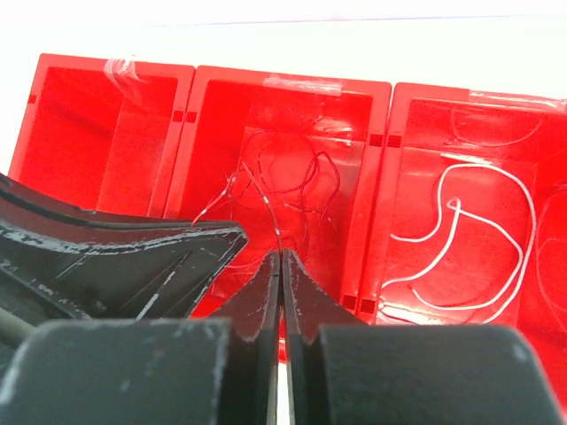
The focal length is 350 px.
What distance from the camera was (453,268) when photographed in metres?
0.239

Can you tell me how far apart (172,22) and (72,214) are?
0.771 feet

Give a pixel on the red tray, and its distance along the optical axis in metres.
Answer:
(376, 142), 0.188 metres

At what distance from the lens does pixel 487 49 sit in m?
0.258

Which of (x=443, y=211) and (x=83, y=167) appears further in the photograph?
(x=83, y=167)

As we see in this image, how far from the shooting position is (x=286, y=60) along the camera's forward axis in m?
0.286

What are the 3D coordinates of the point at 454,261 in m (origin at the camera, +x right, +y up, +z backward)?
(0.118, -0.031, -0.239)

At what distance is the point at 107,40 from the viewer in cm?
32.1

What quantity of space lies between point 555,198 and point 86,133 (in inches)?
13.28

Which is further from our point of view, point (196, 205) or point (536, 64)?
point (536, 64)

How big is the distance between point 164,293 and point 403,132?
0.485 feet

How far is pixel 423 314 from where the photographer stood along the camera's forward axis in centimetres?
23.9

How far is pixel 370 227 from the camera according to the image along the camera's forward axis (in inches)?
7.20

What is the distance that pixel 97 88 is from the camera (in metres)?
0.254

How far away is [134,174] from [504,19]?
318 mm

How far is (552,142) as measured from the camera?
0.203m

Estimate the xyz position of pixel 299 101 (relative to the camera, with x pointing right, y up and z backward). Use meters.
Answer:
(0.009, 0.071, -0.210)

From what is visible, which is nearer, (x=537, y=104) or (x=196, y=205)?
(x=537, y=104)
